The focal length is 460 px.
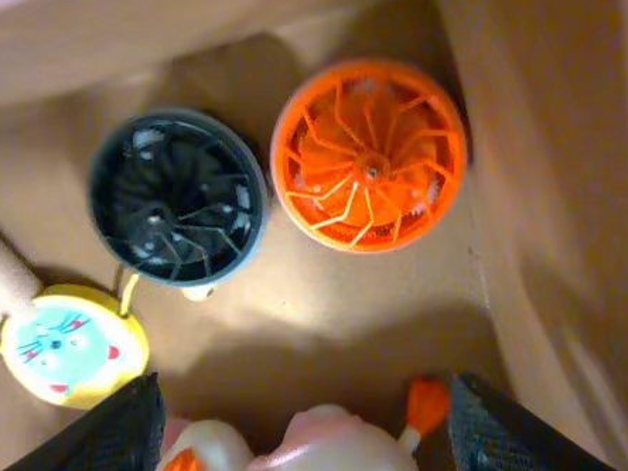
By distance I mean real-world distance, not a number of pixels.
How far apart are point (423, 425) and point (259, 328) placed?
0.070m

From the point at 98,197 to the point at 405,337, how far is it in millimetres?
116

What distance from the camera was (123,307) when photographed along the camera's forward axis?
0.172 m

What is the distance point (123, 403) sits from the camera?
0.078 m

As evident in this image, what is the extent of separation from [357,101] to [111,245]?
9.0cm

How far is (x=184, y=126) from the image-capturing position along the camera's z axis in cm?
13.5

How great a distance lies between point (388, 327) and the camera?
0.170 meters

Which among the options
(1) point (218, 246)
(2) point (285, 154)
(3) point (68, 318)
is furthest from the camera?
(3) point (68, 318)

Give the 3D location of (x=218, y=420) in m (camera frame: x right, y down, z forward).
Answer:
(-0.037, 0.071, 0.175)

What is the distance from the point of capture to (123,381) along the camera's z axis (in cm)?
18.1

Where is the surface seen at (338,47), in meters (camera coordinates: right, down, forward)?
(0.008, -0.058, 0.141)

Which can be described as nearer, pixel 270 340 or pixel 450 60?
pixel 450 60

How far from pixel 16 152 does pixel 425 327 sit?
0.157 m

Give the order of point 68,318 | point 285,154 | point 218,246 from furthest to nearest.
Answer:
point 68,318, point 218,246, point 285,154

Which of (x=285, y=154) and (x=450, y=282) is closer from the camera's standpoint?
(x=285, y=154)

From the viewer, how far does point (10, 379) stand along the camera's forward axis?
18.4 cm

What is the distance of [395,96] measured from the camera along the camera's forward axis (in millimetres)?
126

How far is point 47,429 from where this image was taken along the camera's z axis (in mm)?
193

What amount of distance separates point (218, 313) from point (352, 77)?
0.098m

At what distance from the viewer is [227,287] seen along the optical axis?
6.64 inches

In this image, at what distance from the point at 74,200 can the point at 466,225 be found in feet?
0.449

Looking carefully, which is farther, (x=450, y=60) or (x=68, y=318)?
(x=68, y=318)

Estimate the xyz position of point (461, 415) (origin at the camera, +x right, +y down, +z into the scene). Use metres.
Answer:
(0.029, 0.035, 0.090)
